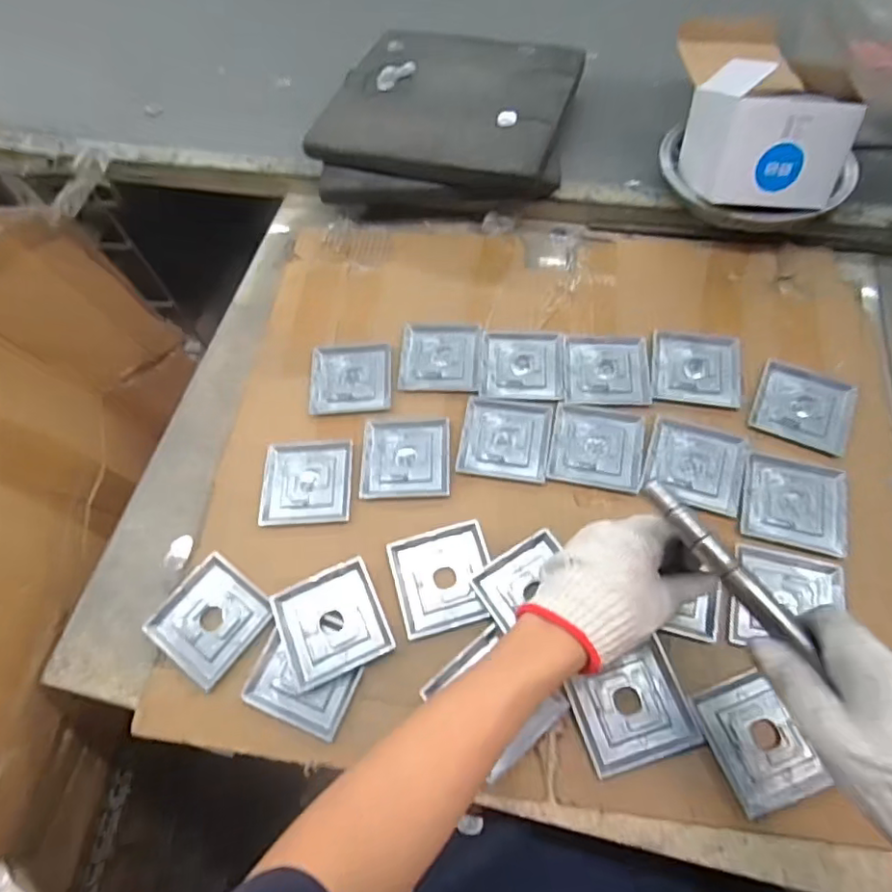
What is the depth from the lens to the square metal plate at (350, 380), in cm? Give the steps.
Edges: (309, 380), (391, 380)
Real size across the view ≈ 9.3 cm
Size in the image = 391 − 309 = 82 px
Focal length ≈ 580 px
Depth = focal length × real size ÷ size in the image = 580 × 9.3 ÷ 82 = 65.8 cm
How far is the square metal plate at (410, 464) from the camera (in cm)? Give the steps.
Edges: (361, 460), (450, 459)
Real size across the view ≈ 9.2 cm
Size in the image = √((450 − 361)² + (460 − 459)²) = 89 px
Depth = focal length × real size ÷ size in the image = 580 × 9.2 ÷ 89 = 60.0 cm
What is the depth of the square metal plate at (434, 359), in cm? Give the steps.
Edges: (399, 359), (480, 359)
Real size across the view ≈ 9.1 cm
Size in the image = 480 − 399 = 81 px
Depth = focal length × real size ÷ size in the image = 580 × 9.1 ÷ 81 = 65.2 cm
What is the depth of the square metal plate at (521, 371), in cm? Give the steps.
Edges: (482, 367), (563, 367)
Real size across the view ≈ 9.0 cm
Size in the image = 563 − 482 = 81 px
Depth = focal length × real size ÷ size in the image = 580 × 9.0 ÷ 81 = 64.4 cm
